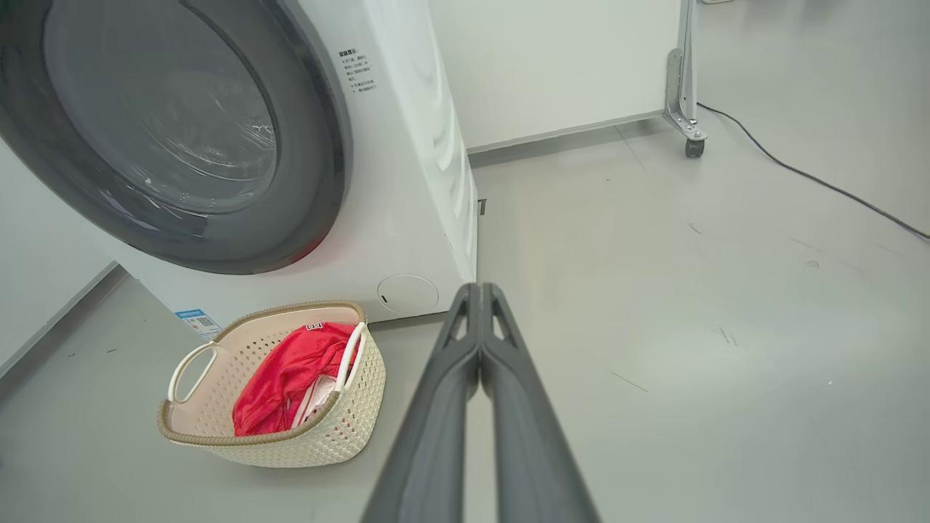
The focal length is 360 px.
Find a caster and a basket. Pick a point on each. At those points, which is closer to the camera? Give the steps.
Caster: at (692, 146), depth ≈ 85.7 cm
Basket: at (328, 438), depth ≈ 43.3 cm
Comparison: 43.3 < 85.7
Answer: basket
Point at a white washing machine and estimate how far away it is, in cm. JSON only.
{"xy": [234, 124], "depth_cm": 47.1}
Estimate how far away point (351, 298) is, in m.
0.621
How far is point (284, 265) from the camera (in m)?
0.520
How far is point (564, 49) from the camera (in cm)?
87.4
